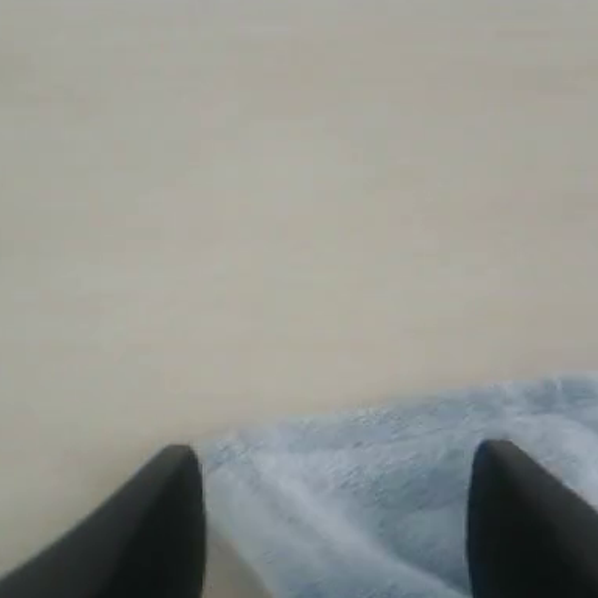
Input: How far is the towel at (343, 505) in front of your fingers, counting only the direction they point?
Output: The towel: 0.144 meters.
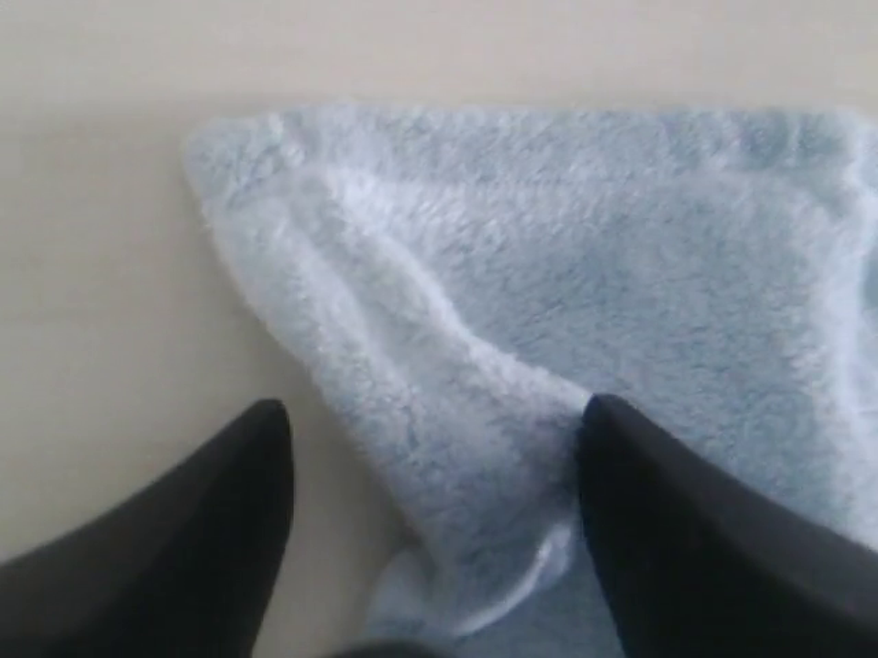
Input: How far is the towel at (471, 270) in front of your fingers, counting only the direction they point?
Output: The towel: 0.040 meters.
